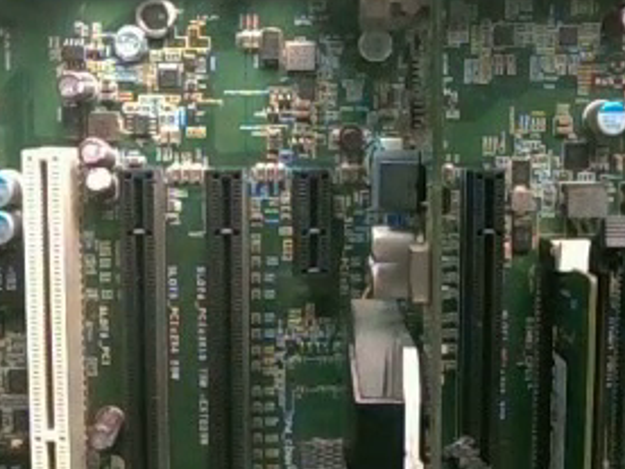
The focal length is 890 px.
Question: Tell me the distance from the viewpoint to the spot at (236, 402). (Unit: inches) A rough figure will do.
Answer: 9 inches

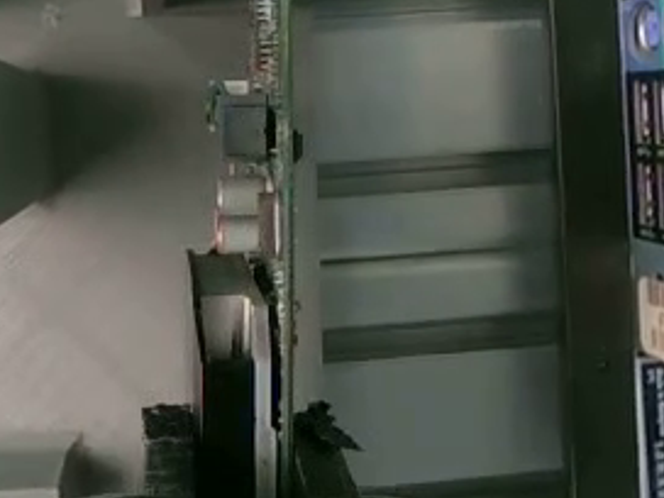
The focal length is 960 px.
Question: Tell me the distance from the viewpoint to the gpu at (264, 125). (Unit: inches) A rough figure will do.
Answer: 6 inches

